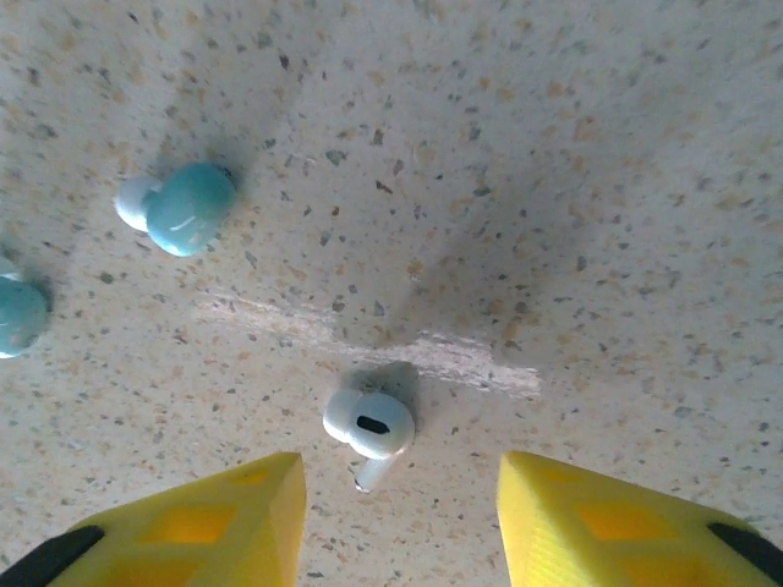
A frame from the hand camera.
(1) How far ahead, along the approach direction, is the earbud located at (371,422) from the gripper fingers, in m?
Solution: Ignoring sideways offset, the earbud located at (371,422) is ahead of the fingertips along the gripper's axis by 0.025m.
